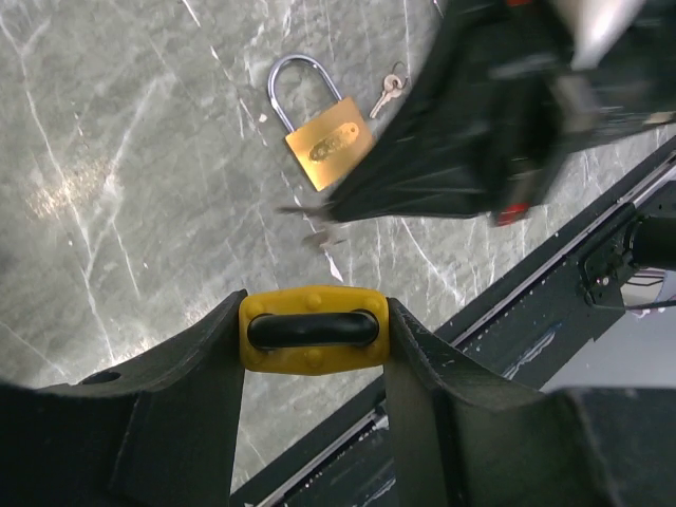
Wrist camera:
- How far from the camera would you say the yellow padlock near (331, 144) is, in m? Digits only.
= 0.330
- What's the z-distance of the black rail near (549, 306) from the camera, in m? Digits only.
= 0.477
- What is the distance between the yellow padlock near (331, 144) and the black rail near (549, 306), measured point to point, in m? Digits only.
= 0.327
- Which is farther from the spot the photo was taken from, point (274, 462) or point (78, 111)?
= point (274, 462)
- How far does the camera sit from point (134, 37), in m? Digits only.
= 0.281
